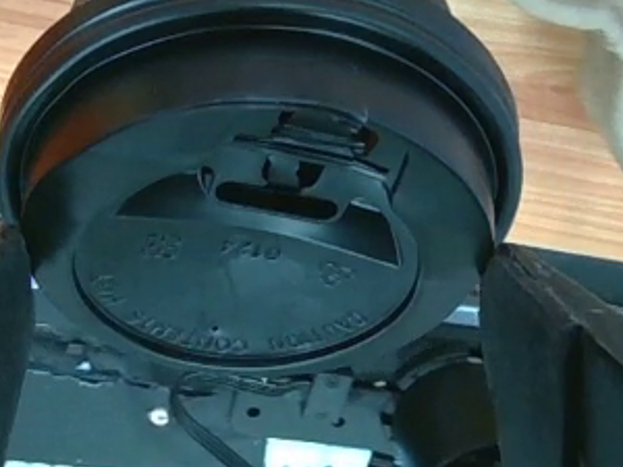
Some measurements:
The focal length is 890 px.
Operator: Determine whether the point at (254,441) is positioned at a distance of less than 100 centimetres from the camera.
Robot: yes
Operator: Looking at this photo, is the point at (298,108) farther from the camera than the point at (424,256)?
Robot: no
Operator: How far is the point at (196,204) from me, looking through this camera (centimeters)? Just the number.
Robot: 12.9
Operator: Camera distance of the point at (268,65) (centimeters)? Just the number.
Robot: 11.7
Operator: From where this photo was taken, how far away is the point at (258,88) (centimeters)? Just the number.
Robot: 11.6
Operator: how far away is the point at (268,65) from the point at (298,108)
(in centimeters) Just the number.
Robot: 0.7
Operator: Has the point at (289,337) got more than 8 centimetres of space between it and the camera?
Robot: yes
